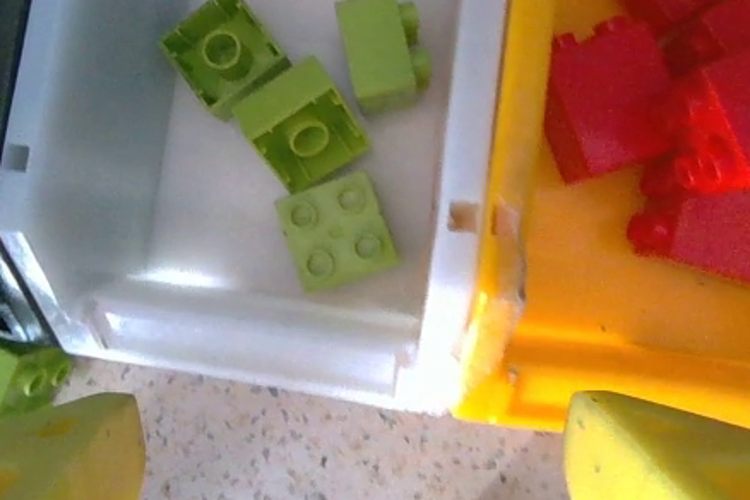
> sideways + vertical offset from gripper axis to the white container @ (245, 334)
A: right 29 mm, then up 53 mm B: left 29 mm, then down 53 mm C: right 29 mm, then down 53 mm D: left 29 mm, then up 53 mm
B
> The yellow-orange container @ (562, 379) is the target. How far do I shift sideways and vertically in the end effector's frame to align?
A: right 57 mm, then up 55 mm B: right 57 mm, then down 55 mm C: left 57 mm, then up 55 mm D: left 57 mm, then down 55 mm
B
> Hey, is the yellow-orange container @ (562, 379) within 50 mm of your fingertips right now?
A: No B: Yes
A
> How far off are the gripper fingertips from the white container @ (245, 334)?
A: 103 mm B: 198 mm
A
